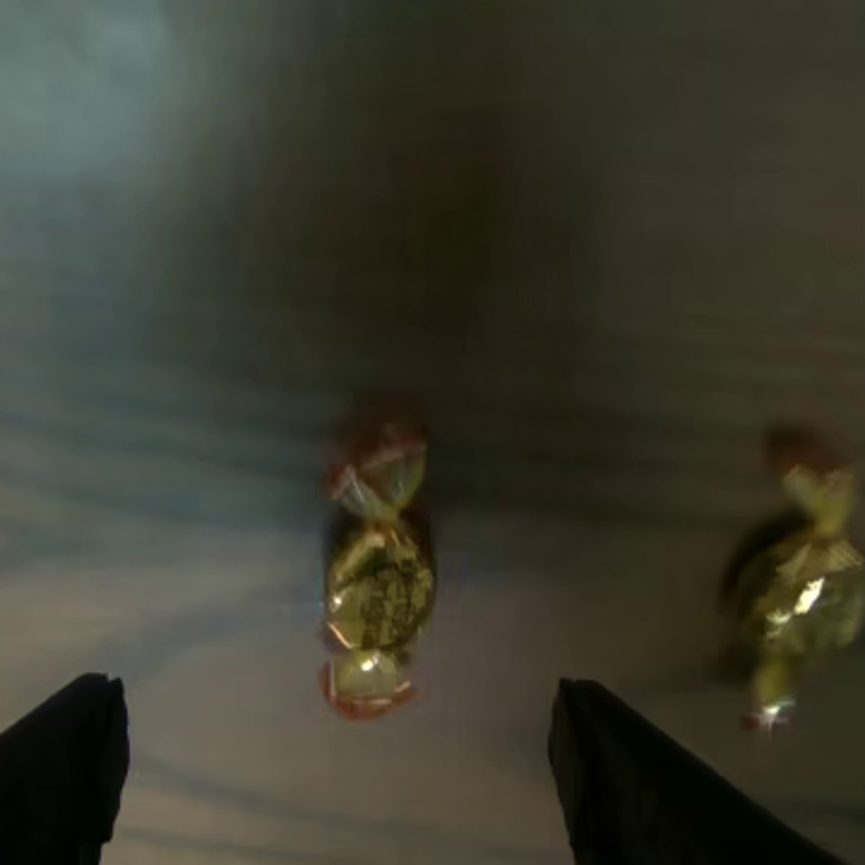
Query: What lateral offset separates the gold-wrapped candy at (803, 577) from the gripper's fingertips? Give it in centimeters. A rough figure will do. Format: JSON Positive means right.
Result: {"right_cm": 8}
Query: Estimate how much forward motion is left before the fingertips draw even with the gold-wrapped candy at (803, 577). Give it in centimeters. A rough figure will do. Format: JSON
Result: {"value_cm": 4}
